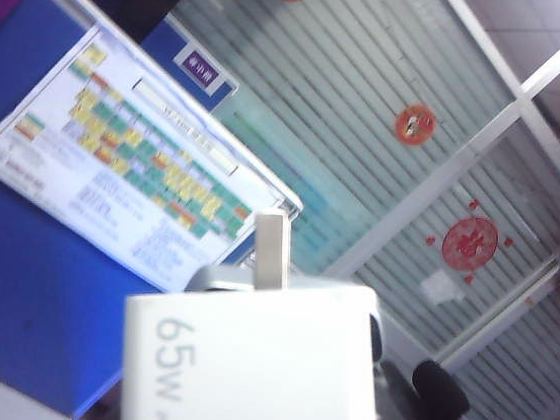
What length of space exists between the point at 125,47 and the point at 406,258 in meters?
1.037

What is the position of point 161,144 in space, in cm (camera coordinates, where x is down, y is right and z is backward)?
(-6.1, -11.0, -43.6)

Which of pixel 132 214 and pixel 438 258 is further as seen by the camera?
pixel 438 258

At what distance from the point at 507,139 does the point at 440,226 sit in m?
0.283

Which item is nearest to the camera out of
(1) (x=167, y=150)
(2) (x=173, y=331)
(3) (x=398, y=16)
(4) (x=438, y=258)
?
(2) (x=173, y=331)

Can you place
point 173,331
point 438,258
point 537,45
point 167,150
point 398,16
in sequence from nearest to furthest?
point 173,331, point 167,150, point 398,16, point 438,258, point 537,45

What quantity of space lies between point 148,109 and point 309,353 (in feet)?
1.263

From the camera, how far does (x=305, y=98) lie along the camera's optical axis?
1.100m

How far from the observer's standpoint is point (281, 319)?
0.077 metres

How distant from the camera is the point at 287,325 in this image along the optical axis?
0.077 metres

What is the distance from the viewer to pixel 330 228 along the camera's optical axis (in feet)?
4.016

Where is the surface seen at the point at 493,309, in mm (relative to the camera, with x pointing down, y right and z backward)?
(296, 633, -1345)

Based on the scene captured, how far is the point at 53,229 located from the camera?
0.446 meters

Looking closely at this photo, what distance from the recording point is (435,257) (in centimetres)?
127.8

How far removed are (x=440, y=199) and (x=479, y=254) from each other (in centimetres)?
21.3

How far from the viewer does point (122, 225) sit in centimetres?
45.8

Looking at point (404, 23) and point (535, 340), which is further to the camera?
point (535, 340)

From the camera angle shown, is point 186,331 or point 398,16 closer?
point 186,331

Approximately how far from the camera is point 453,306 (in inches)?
52.76

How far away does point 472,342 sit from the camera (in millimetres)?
1356

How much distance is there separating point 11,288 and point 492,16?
1.789 m

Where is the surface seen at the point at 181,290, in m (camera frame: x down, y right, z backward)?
(0.084, -0.103, -0.493)

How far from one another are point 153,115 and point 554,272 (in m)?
1.247
